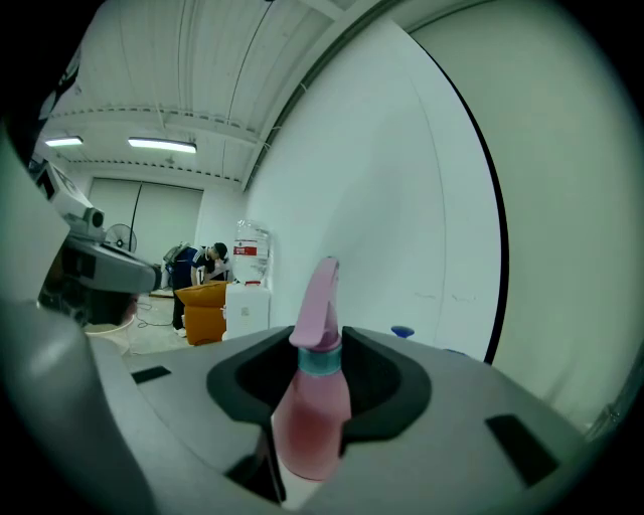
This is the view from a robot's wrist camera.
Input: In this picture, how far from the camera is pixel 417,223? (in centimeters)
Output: 28.8 centimeters.
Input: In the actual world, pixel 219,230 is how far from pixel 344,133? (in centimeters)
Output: 366.4 centimeters.
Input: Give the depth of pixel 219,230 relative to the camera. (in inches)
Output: 124.4 inches.
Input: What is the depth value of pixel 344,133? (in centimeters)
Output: 51.4 centimeters.
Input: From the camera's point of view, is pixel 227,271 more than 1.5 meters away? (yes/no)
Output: Yes.
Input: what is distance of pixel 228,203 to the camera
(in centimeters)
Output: 329.1 centimeters.
